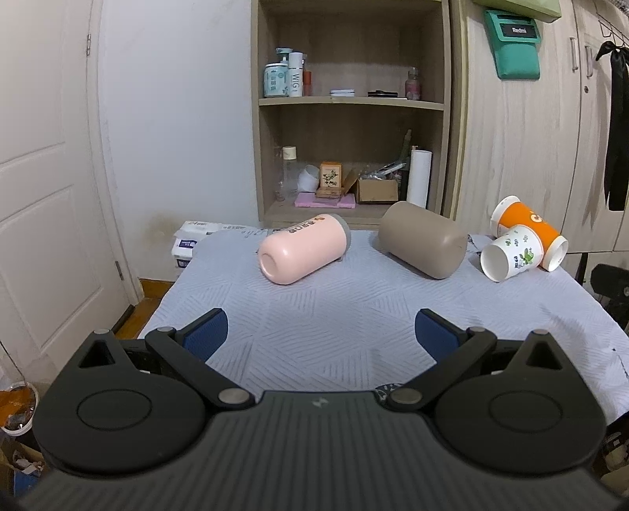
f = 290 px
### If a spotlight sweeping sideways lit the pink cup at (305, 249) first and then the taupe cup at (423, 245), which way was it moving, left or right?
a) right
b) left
a)

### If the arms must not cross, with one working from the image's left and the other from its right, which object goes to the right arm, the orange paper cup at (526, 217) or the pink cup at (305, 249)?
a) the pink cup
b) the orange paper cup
b)

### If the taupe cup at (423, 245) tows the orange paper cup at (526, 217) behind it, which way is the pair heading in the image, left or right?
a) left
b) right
a)

